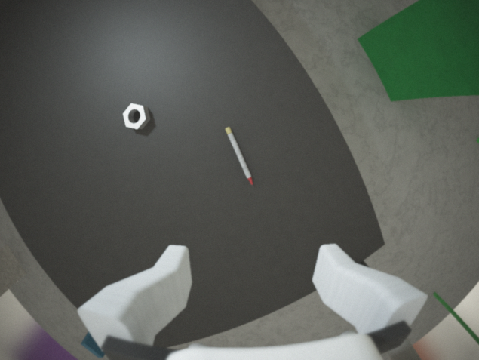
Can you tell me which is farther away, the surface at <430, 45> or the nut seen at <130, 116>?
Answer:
surface at <430, 45>
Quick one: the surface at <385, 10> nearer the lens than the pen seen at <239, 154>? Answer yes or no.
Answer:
No.
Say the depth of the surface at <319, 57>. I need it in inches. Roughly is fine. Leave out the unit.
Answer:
44
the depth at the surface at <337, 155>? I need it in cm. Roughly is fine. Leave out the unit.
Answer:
35
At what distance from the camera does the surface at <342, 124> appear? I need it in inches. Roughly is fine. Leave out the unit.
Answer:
48
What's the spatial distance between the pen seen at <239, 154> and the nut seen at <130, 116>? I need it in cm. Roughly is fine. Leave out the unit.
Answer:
20
